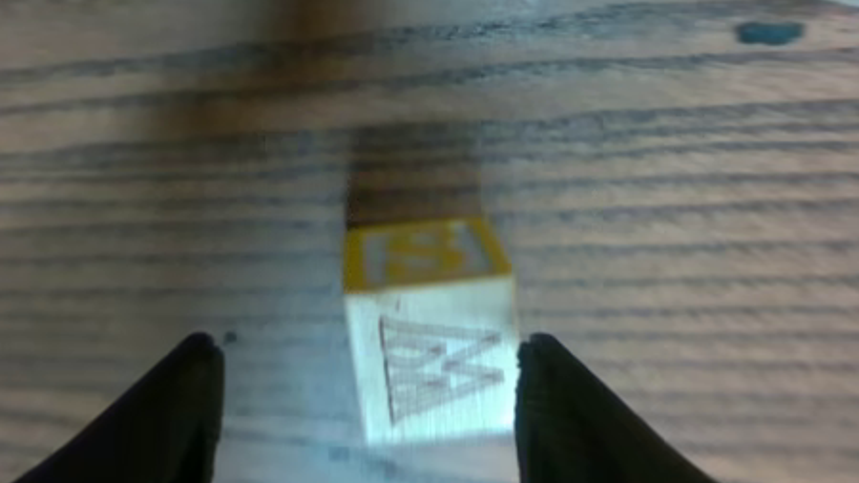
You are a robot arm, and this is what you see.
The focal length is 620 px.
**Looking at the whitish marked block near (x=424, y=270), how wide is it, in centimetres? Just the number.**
2.6

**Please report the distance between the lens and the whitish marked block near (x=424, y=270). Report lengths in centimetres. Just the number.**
10.1

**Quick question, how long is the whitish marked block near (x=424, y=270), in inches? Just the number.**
1.5

